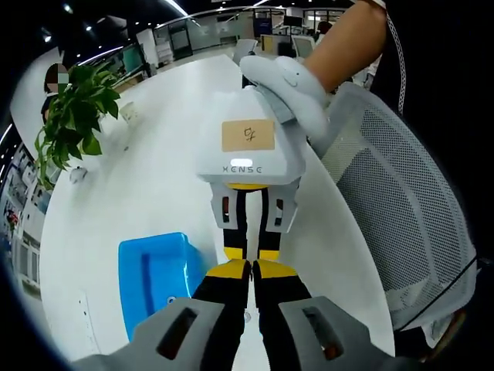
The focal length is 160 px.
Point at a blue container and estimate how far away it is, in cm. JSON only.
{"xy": [162, 268], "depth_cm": 20.1}
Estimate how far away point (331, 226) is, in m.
0.223
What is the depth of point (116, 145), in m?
0.417
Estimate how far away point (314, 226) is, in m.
0.227
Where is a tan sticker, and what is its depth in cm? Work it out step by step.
Location: (241, 134)
Edges: (222, 136), (273, 134)
Size in pixels = sqrt((273 - 222)^2 + (136 - 134)^2) = 51 px
Real size ≈ 2.5 cm
Distance from the camera = focal length * real size / size in pixels = 160 * 2.5 / 51 = 7.8 cm
